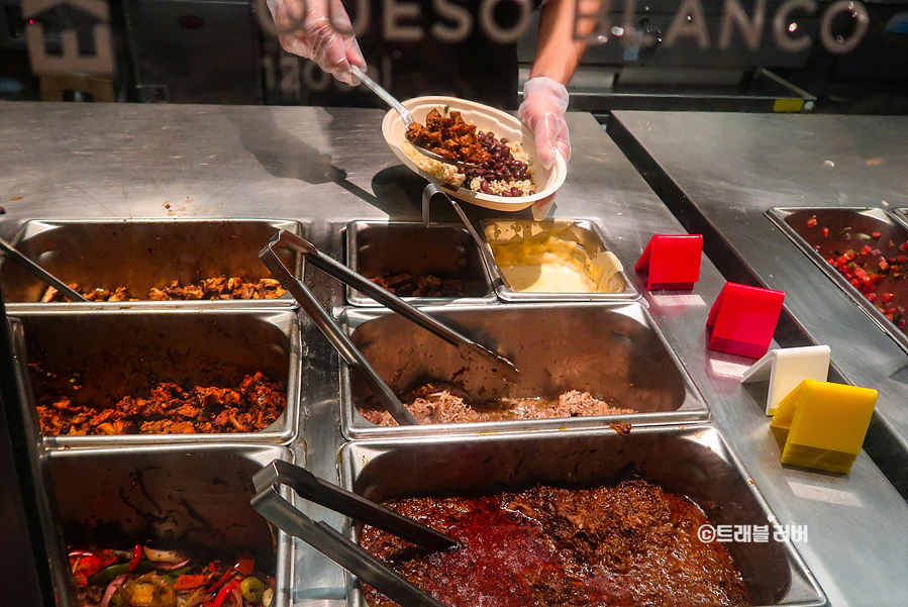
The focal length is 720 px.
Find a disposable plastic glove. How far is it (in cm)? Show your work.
Position in the image: (545, 127)
Edges: (544, 76), (547, 214)
Size in the image = √((547 − 544)² + (214 − 76)²) = 138 px
Physical size ≈ 16.9 cm
Depth = focal length × physical size ÷ size in the image = 720 × 16.9 ÷ 138 = 88.2 cm
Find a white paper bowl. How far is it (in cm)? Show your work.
Position in the image: (483, 123)
Edges: (390, 111), (560, 186)
Size in the image = √((560 − 390)² + (186 − 111)²) = 186 px
Physical size ≈ 22.6 cm
Depth = focal length × physical size ÷ size in the image = 720 × 22.6 ÷ 186 = 87.5 cm
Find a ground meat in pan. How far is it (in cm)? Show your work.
Position in the image: (563, 549)
Edges: (360, 540), (729, 555)
Size in the image = √((729 − 360)² + (555 − 540)²) = 369 px
Physical size ≈ 28.3 cm
Depth = focal length × physical size ÷ size in the image = 720 × 28.3 ÷ 369 = 55.2 cm
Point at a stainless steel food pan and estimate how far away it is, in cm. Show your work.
Position in the image: (538, 355)
Edges: (341, 367), (681, 367)
Size in the image = 681 − 341 = 340 px
Physical size ≈ 33.4 cm
Depth = focal length × physical size ÷ size in the image = 720 × 33.4 ÷ 340 = 70.7 cm
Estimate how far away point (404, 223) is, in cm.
80.1
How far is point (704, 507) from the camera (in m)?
0.585
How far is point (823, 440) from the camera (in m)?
0.558
